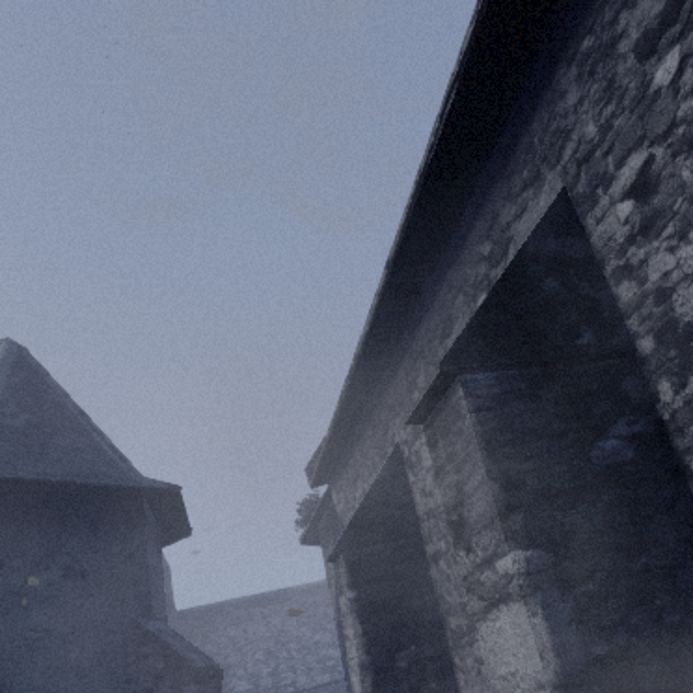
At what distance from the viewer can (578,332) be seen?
10.3 ft

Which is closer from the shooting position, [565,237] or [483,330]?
[483,330]

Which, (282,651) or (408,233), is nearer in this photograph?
(408,233)

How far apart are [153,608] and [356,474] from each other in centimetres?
473

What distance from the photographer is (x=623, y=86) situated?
316 centimetres

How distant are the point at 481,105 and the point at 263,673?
35.3 metres

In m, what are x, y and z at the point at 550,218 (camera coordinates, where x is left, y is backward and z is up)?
(-1.24, -3.53, 0.75)

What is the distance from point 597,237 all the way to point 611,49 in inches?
38.8

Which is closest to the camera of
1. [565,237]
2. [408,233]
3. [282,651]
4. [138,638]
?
[565,237]

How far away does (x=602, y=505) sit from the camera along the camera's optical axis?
268 cm

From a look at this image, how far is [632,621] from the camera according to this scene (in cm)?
244

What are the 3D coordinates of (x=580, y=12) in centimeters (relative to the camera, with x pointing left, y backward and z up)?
(-137, -348, 191)

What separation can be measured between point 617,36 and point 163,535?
13.9 m

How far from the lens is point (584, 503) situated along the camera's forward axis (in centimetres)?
267

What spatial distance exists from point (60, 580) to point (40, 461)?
6.78 feet

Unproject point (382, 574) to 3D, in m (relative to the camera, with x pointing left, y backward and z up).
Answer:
(-0.43, -6.52, -2.59)

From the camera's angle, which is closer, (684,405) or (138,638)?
(684,405)

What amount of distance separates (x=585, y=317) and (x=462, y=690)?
4.66 metres

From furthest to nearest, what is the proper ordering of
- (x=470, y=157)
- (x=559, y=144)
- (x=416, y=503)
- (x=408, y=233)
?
(x=416, y=503), (x=408, y=233), (x=470, y=157), (x=559, y=144)

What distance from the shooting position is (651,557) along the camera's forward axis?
259 centimetres

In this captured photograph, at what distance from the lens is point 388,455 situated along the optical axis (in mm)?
7666

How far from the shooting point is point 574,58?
3.55 m

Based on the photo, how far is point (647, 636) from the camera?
2.41 meters
